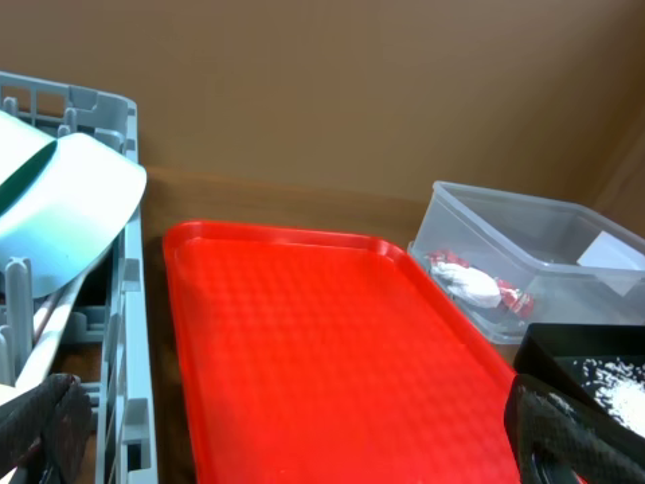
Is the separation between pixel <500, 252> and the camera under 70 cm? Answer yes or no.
yes
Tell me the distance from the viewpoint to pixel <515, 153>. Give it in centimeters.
around 80.2 cm
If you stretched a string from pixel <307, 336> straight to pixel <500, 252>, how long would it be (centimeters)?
around 21.5 cm
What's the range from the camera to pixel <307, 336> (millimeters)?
around 380 mm
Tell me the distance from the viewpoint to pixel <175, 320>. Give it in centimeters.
around 32.7 cm
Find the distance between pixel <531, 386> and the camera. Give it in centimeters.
around 8.8 cm
